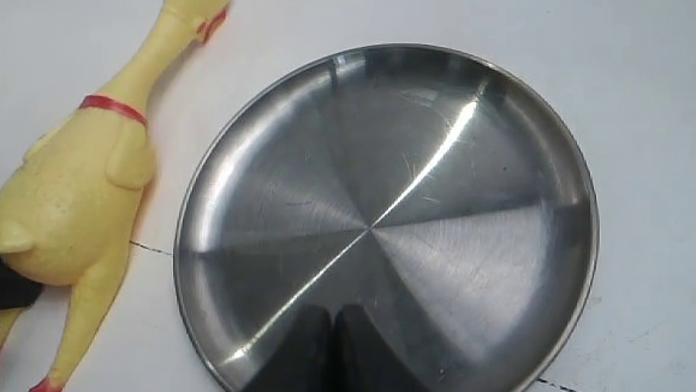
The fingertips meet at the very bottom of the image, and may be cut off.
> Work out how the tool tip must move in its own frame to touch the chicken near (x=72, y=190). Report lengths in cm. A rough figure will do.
16 left, 4 down and 26 forward
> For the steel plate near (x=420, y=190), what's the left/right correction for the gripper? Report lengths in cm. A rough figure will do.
7 right
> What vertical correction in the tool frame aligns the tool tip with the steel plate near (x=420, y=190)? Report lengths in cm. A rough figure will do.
5 down
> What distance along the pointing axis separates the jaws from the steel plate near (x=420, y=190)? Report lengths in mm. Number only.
270
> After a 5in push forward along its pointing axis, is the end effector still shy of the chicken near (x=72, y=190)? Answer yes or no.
Yes.
